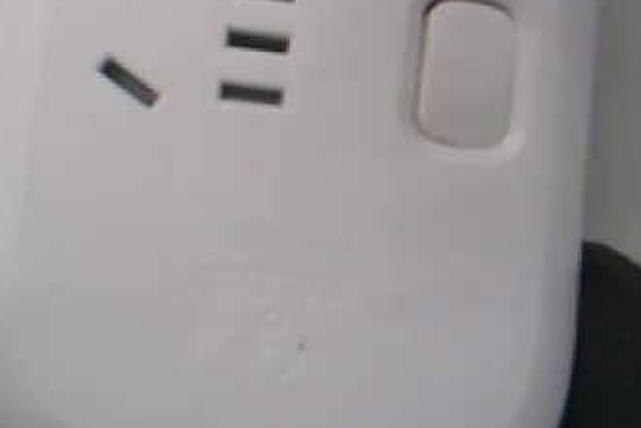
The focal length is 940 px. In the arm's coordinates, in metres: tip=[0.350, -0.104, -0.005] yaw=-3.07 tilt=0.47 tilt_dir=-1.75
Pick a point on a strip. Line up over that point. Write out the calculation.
Strip: pixel (284, 261)
Spot straight below the gripper: (274, 353)
Gap right in the picture: about -0.001 m
Gap up in the picture: about 0.013 m
Picture right, in the arm's axes = (cos(yaw), sin(yaw)) = (cos(-3.07), sin(-3.07)) = (-0.997, -0.072)
Picture up, in the arm's axes = (-sin(yaw), cos(yaw)) = (0.072, -0.997)
Move = gap right * picture right + gap up * picture up = -0.001 * (-0.997, -0.072) + 0.013 * (0.072, -0.997) = (0.002, -0.013) m
Goal = tip + move = (0.350, -0.104) + (0.002, -0.013) = (0.352, -0.117) m
Distance to move = sqrt(0.002^2 + (-0.013)^2) = 0.013 m
Already lined up (within 0.02 m)? 0.013 < 0.02, so yes
